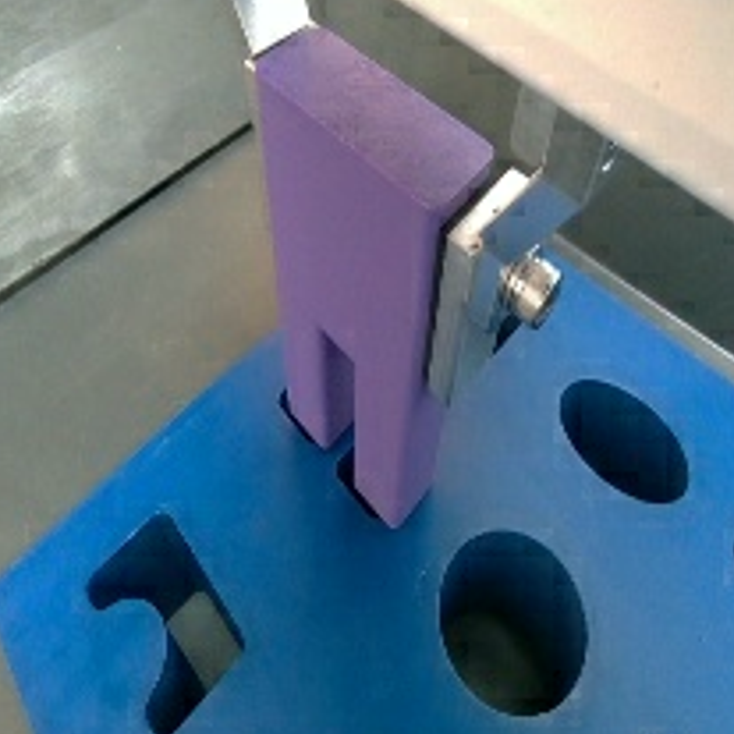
- closer one? the spot at (558,129) / the board @ (313,590)
Format: JSON
- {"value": "spot at (558,129)"}
- Check whether the distance from the camera to the spot at (576,416) is below 40 centimetres. Format: JSON
- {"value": true}
- What's the depth of the spot at (242,221) in this frame? Report lengths in centimetres. Format: JSON
- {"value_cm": 34.0}
- camera to the spot at (554,154) distance pls
Report lengths in centimetres. Format: JSON
- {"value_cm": 9.7}
- which one is more distant the spot at (367,643) or the spot at (363,338)
Format: JSON
- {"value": "spot at (367,643)"}
- Estimate the distance from the camera to the spot at (710,317). Report lengths in centimetres. Format: JSON
- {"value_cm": 27.9}
